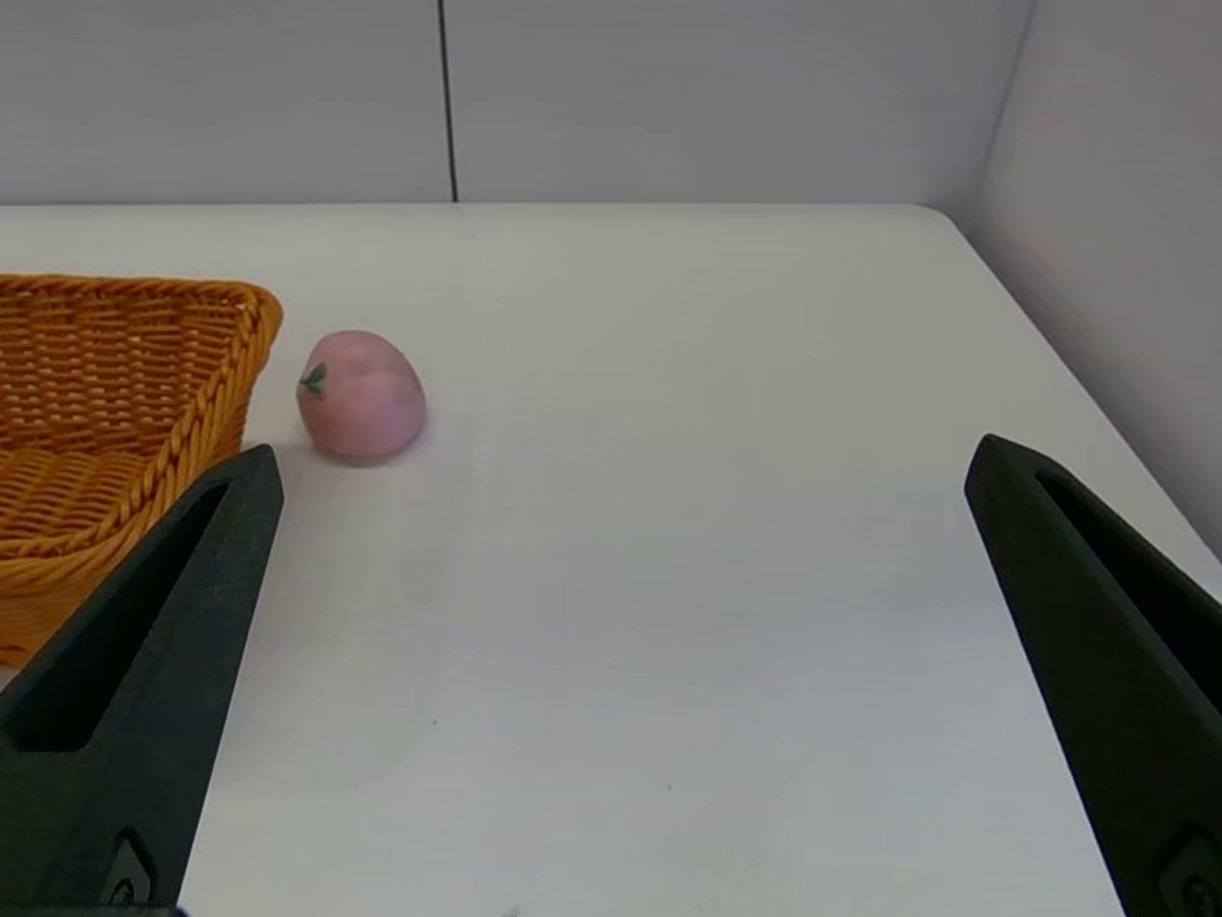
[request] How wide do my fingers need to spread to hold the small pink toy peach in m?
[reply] 0.057 metres
